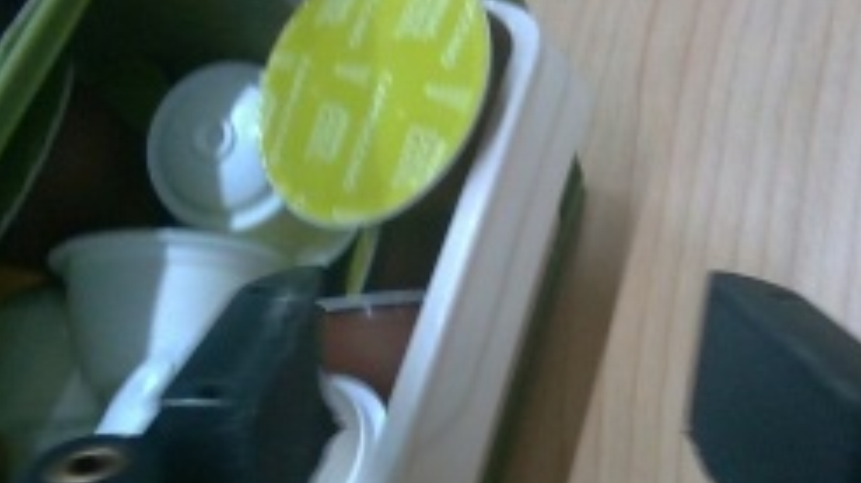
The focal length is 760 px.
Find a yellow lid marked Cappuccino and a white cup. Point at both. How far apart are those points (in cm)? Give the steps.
Yellow lid marked Cappuccino: at (383, 54), depth ≈ 14.2 cm
White cup: at (155, 278), depth ≈ 15.4 cm
Gap in the image plane ≈ 6.3 cm
Depth gap = 15.4 − 14.2 = 1.2 cm
Straight-line distance = √(gap in the image plane² + depth gap²) = √(6.3² + 1.2²) = 6.4 cm
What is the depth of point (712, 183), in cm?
17.8
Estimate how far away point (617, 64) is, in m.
0.223
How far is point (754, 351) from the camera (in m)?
0.089
